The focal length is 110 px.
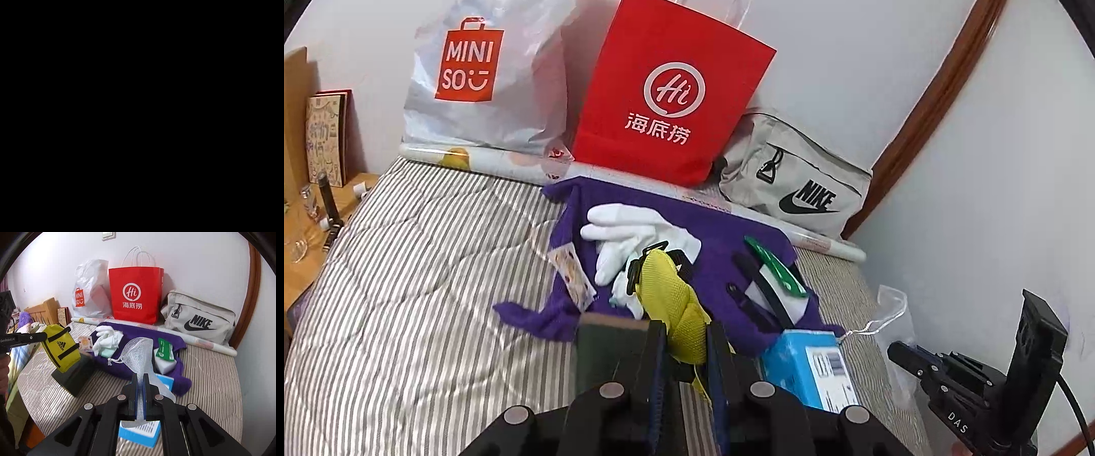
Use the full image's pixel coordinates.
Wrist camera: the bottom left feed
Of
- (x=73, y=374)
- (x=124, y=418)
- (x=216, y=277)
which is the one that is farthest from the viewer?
(x=216, y=277)

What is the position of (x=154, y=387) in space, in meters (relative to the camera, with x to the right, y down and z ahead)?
(0.014, 0.038, 0.098)

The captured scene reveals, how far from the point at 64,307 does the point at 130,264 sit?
27.29 inches

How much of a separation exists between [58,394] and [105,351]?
0.215 meters

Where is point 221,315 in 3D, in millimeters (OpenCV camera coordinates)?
(342, -144, 335)

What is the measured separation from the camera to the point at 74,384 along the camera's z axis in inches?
8.69

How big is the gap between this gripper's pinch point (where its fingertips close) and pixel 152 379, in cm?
2.0

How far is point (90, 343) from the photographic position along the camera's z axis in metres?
0.362

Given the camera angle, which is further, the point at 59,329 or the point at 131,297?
the point at 131,297

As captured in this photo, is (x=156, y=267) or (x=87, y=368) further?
(x=156, y=267)

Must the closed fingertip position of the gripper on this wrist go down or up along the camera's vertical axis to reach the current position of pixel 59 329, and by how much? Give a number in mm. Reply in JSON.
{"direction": "up", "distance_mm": 80}

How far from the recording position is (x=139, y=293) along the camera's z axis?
0.411 metres

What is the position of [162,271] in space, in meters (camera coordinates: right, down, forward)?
(0.097, -0.341, 0.367)

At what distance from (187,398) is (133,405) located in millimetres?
235

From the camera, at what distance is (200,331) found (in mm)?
380

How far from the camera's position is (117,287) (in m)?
0.420

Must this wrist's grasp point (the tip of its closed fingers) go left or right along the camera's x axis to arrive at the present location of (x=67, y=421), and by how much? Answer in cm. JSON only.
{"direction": "left", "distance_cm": 4.9}

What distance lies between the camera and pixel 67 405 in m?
0.212

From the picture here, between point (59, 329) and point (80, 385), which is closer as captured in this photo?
point (59, 329)

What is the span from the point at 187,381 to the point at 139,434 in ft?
0.547

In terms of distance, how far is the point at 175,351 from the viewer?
336 millimetres

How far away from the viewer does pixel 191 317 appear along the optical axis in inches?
14.78

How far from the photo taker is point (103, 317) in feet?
1.680

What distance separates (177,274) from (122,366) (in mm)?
483

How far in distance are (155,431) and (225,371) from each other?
0.346 metres

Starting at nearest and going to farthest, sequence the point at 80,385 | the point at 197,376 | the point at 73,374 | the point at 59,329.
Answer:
1. the point at 59,329
2. the point at 73,374
3. the point at 80,385
4. the point at 197,376

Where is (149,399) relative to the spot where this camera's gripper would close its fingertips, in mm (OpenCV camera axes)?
(6, 4, -51)
